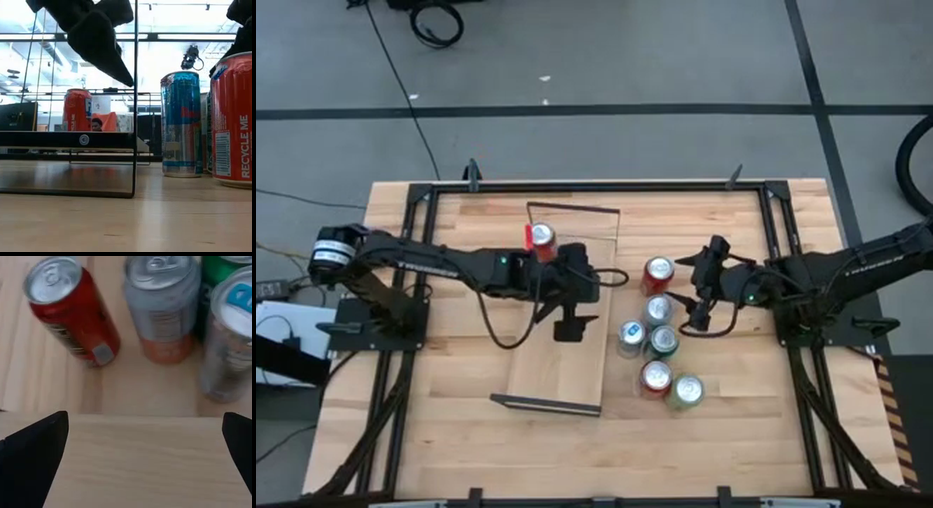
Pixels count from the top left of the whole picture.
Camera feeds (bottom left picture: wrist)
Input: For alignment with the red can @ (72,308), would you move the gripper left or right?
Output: left
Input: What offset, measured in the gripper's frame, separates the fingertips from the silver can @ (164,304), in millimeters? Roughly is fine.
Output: 18 right / 54 up / 89 forward
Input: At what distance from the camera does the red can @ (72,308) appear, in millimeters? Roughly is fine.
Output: 193
